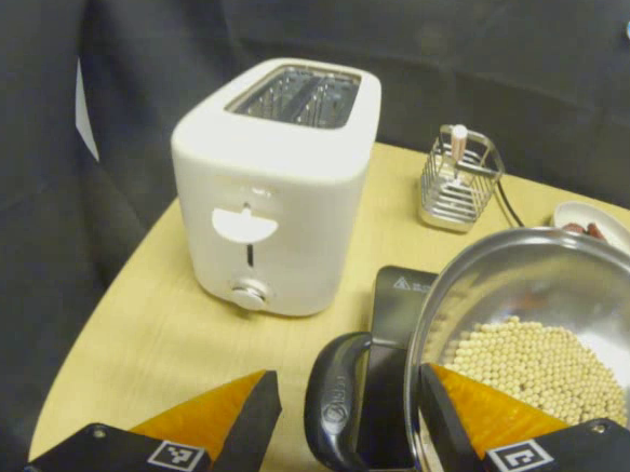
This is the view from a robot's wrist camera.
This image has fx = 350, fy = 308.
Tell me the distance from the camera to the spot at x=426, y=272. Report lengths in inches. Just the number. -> 11.0
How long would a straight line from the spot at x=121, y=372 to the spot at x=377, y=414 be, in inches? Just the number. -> 7.7
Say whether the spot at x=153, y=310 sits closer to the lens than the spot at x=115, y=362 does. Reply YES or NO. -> NO
